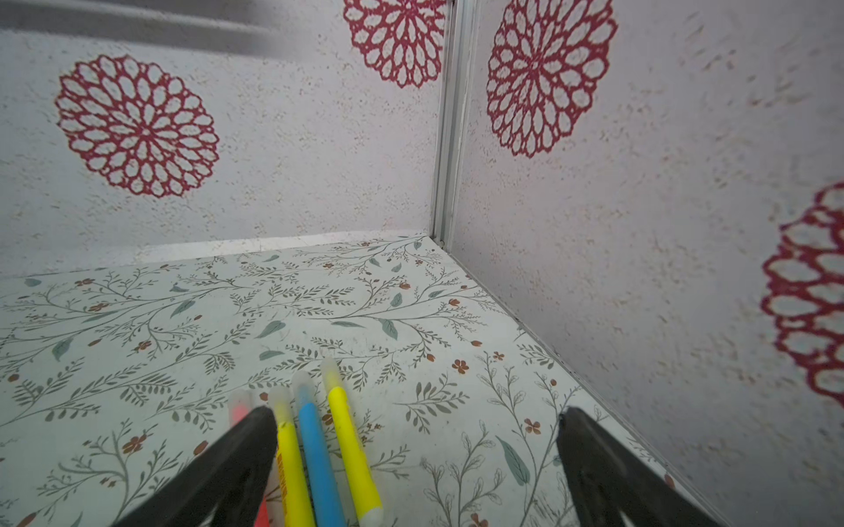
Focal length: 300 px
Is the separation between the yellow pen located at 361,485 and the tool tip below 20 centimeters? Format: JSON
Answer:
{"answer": true}
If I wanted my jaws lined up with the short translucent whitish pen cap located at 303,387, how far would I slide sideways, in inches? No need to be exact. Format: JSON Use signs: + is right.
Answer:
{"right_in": -4}
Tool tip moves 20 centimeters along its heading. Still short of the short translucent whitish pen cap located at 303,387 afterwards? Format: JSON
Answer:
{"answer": false}
